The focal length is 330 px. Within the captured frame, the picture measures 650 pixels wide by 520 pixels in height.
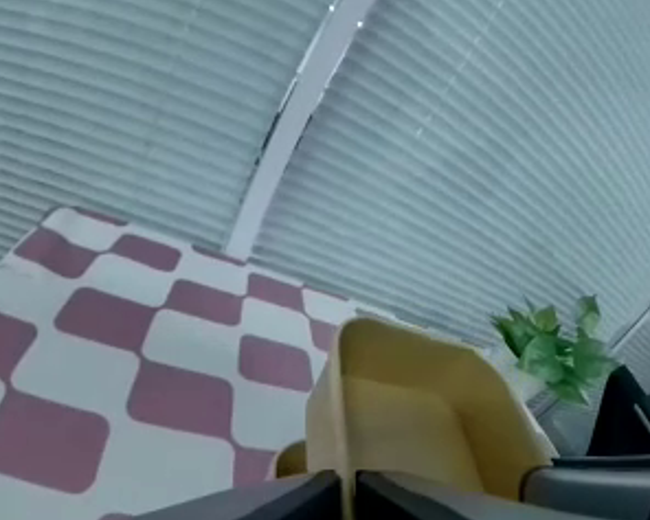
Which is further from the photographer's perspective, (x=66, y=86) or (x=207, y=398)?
(x=66, y=86)

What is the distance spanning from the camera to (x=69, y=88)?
0.358 m

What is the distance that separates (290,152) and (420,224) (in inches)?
9.45

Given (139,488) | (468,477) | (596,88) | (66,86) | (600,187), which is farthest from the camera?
(600,187)

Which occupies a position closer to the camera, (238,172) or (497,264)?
(238,172)

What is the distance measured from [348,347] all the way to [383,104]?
0.391 metres

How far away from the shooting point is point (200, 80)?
1.279 ft

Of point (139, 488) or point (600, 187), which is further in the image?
point (600, 187)

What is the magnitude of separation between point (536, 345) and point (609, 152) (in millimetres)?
447

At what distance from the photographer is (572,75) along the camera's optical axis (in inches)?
17.06

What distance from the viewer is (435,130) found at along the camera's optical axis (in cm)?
46.4

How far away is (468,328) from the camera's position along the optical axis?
2.158 feet

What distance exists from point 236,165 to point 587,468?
1.541ft

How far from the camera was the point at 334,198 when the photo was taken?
49.3 centimetres

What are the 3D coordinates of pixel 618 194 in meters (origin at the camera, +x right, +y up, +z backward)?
(0.595, 0.156, -0.544)

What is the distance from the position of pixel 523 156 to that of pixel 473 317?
0.330 m

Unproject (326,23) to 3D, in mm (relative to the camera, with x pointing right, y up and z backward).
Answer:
(-1, 287, -366)

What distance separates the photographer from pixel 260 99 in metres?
0.412

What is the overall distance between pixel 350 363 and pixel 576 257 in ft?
2.283

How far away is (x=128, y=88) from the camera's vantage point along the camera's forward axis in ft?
1.237

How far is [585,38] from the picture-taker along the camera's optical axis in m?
0.404

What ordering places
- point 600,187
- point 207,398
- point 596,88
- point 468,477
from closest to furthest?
point 468,477 < point 207,398 < point 596,88 < point 600,187

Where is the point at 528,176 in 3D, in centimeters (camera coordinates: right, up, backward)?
(34.3, 15.2, -51.1)
